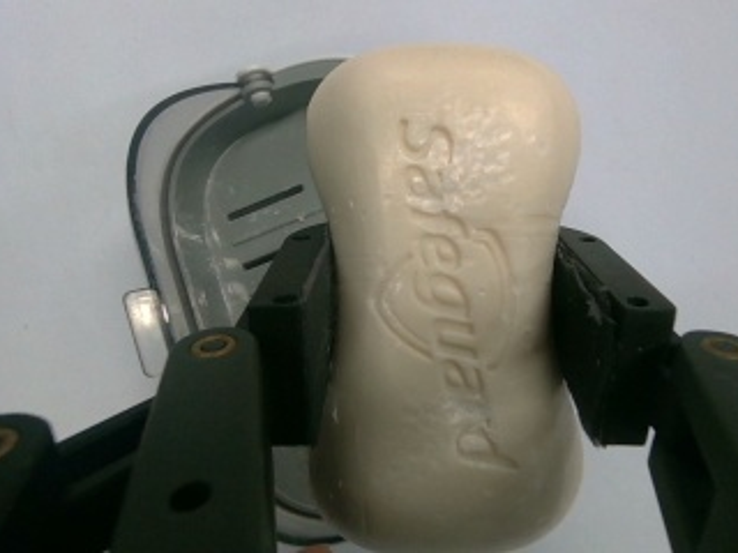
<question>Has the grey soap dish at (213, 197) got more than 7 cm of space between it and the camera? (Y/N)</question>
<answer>Y</answer>
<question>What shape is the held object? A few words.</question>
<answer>Rounded bar with a narrowed middle</answer>
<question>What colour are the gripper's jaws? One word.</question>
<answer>Black</answer>
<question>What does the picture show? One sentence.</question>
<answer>A gripper holds a cream bar of Safeguard soap above a grey slotted dish on a pale surface.</answer>
